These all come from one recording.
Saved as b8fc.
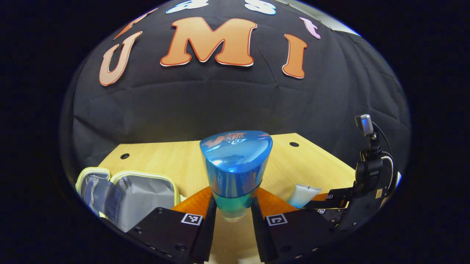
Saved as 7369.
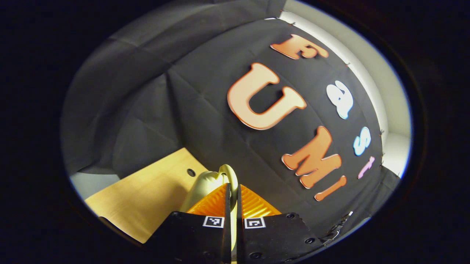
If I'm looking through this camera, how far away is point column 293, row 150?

About 59.3 cm.

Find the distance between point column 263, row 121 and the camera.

58.1 cm from the camera.

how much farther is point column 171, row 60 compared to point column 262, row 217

Point column 171, row 60 is farther by 39.0 cm.

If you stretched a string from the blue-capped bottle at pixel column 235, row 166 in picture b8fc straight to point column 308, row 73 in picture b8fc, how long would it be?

Just about 72.1 cm.

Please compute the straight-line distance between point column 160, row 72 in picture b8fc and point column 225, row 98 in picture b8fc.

Around 32.3 cm, point to point.

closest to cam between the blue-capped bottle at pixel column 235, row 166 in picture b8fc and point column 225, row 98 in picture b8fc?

It looks like the blue-capped bottle at pixel column 235, row 166 in picture b8fc is nearer.

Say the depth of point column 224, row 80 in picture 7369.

Point column 224, row 80 in picture 7369 sits about 57.1 cm away.

